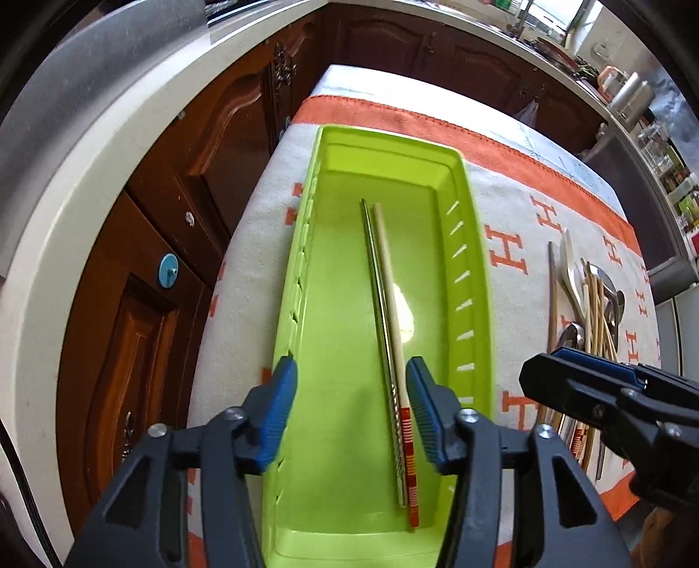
Range to the spot at <521, 230>? Answer in a sentence.
=> Relative to the camera, the spot at <521, 230> sits at a depth of 23.0 centimeters.
Out of the spot at <215, 162> and the metal chopstick @ <380, 323>, which one is the farther away? Answer in a sentence.
=> In terms of distance to the camera, between the spot at <215, 162> and the metal chopstick @ <380, 323> the larger belongs to the spot at <215, 162>.
Checking: how far is the lime-green tray @ <474, 245> from my camera right now? Answer in a sentence.
=> The camera is separated from the lime-green tray @ <474, 245> by 16.4 centimeters.
For the spot at <288, 69> and the spot at <354, 141>, how much farther from the camera is the first? Answer in a sentence.
=> Measured from the camera, the spot at <288, 69> sits behind the spot at <354, 141> by 19.6 centimeters.
